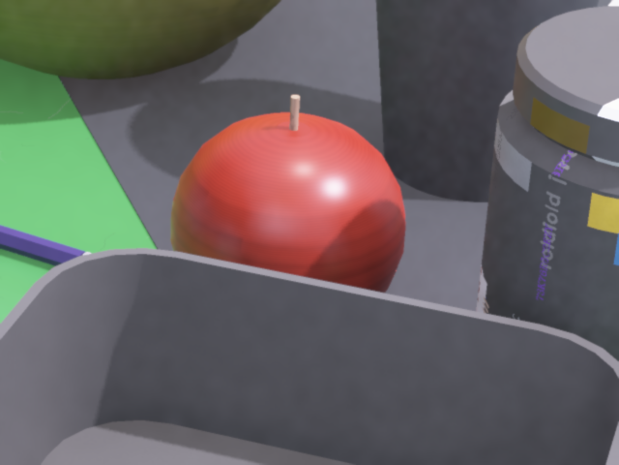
Input: The surface at (280, 345) is less than 30 inches from camera, true? (Y/N)
Output: Y
Input: does the surface at (114, 290) sit closer to the lens than the surface at (72, 239) does
(Y/N)
Output: Y
Input: How far away does the surface at (152, 340) sit from the point where this was shot (inches)? Tell me briefly.
Output: Depth: 21.3 inches.
Input: Would you say the surface at (453, 282) sits under 30 inches away from the camera? (Y/N)
Output: Y
